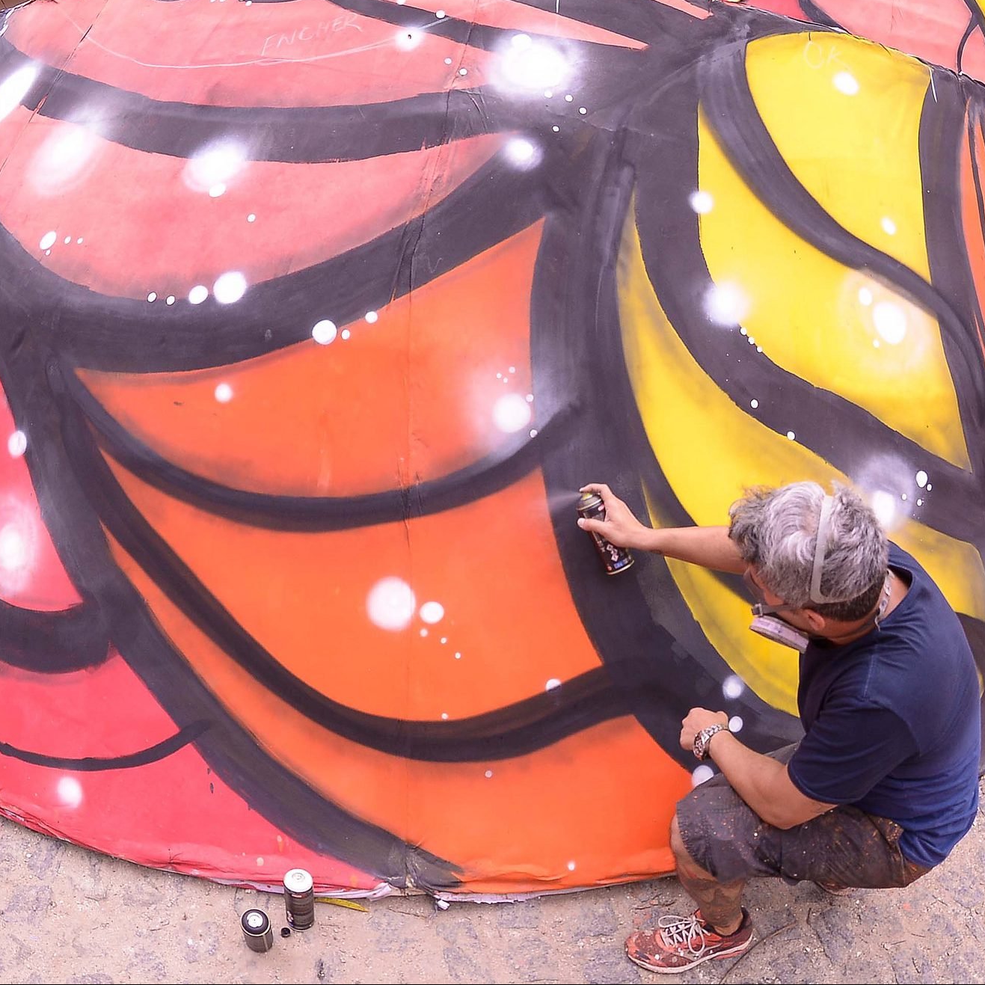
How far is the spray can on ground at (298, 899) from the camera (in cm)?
278.7
